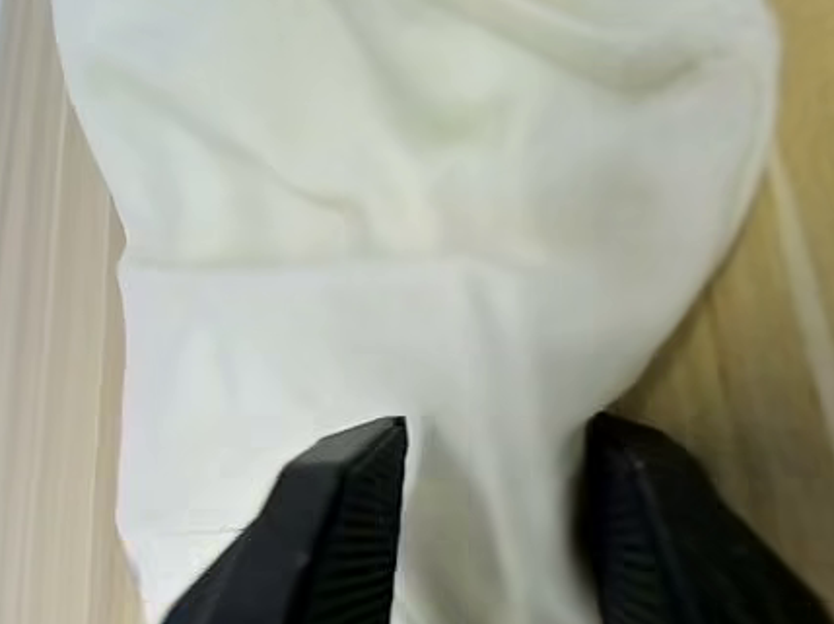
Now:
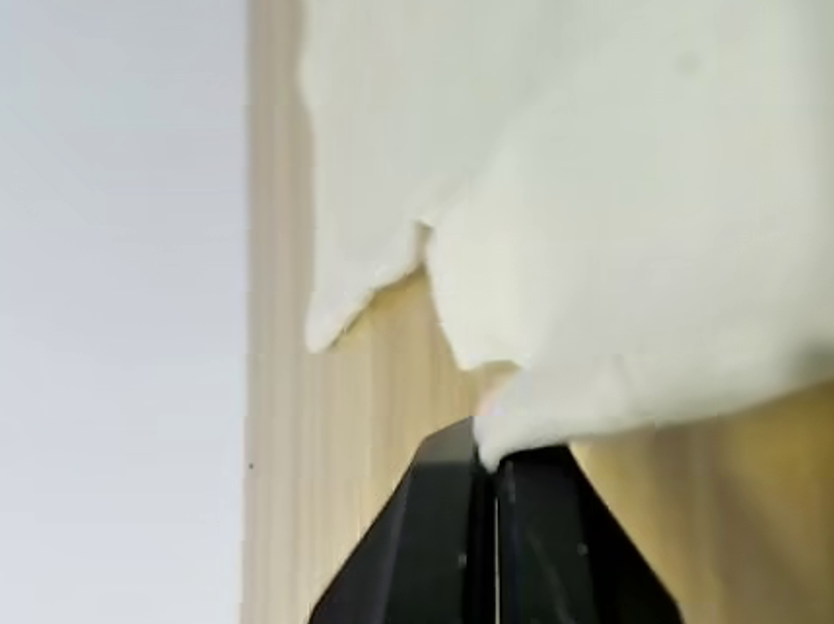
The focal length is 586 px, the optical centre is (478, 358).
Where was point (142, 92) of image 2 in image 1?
out of view
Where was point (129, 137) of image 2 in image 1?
out of view
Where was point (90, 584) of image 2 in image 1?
out of view
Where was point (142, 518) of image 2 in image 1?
out of view
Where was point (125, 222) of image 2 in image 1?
out of view
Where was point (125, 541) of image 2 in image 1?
out of view
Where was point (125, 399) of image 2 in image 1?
out of view
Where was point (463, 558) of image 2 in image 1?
on the gripper
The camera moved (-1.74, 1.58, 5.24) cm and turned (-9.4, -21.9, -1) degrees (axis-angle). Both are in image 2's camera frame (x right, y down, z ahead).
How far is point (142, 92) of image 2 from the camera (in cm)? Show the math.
In image 1: out of view, so can't triangulate
Depth ~ 55.9 cm
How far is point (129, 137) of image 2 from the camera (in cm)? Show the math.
In image 1: out of view, so can't triangulate
Depth ~ 55.1 cm
